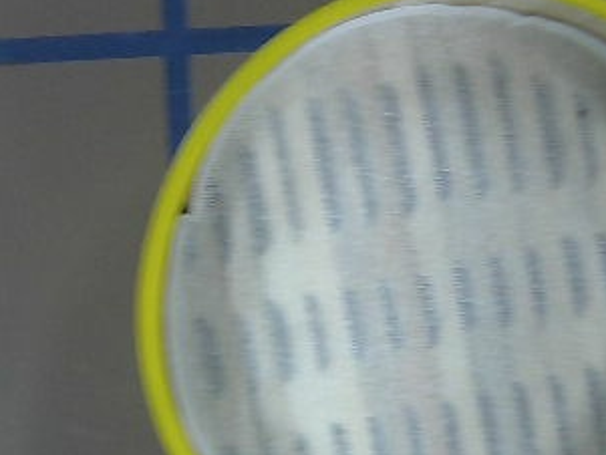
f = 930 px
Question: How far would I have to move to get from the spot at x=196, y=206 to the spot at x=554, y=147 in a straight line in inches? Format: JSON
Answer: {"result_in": 5.5}

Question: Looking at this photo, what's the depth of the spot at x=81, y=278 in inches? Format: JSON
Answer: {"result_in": 14.3}

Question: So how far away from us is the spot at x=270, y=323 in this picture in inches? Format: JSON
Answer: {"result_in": 14.6}

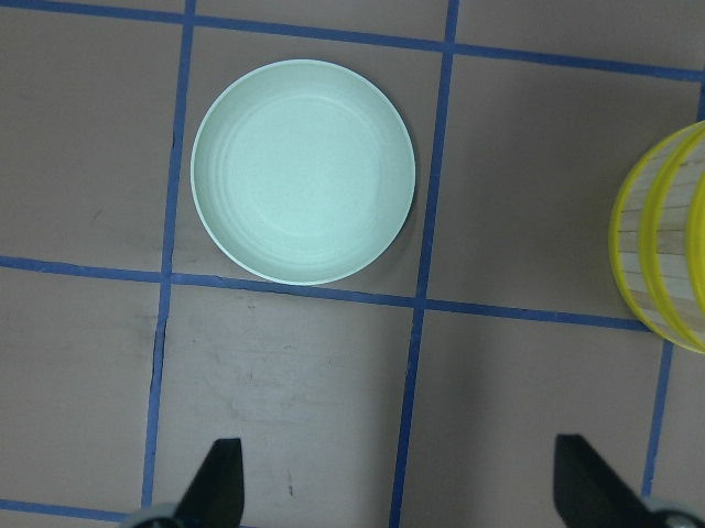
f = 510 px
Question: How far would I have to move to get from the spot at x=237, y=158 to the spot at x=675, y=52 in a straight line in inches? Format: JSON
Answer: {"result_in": 16.6}

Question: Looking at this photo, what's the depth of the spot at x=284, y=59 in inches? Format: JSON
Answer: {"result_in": 18.7}

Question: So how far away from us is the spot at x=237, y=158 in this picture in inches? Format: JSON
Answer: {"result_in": 18.6}

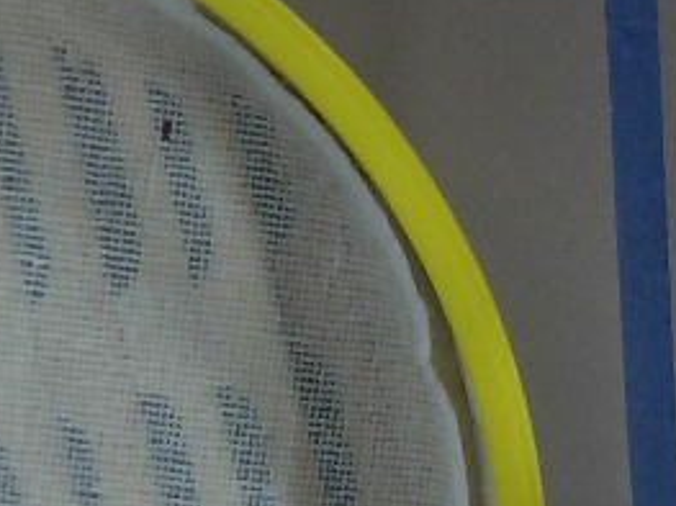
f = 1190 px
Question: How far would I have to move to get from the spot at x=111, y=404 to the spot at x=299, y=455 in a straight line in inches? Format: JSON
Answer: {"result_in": 1.4}

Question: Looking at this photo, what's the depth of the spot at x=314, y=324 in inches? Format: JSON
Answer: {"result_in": 8.1}

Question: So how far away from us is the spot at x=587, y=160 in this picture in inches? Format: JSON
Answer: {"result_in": 8.9}

